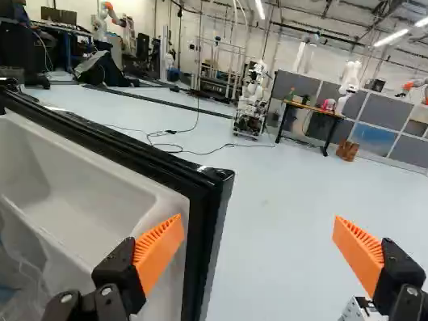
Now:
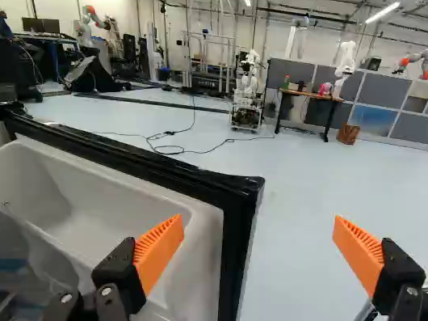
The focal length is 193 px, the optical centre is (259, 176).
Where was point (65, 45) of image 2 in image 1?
[79, 37]
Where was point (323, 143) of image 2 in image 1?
[322, 157]
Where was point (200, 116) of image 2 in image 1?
[203, 119]
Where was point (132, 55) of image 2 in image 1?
[145, 54]
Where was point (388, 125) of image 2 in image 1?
[388, 146]
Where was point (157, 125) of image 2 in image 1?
[160, 123]
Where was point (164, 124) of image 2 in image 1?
[166, 123]
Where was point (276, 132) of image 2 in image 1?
[277, 141]
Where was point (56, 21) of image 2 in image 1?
[74, 13]
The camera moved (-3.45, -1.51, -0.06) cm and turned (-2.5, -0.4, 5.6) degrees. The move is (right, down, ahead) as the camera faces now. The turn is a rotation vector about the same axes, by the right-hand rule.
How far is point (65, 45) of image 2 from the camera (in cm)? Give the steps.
Match in image 1: (79, 37)
Lens distortion: too large to triangulate
Depth ≈ 504.1 cm
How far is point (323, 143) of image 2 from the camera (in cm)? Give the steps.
Match in image 1: (322, 157)
Lens distortion: small
With the camera's turn undone = (322, 157) rotated by (2.5, 0.4, -5.6) degrees = (321, 142)
Disparity in x = 321 - 323 = -2 px, too small to triangulate
Depth ≈ 333.8 cm
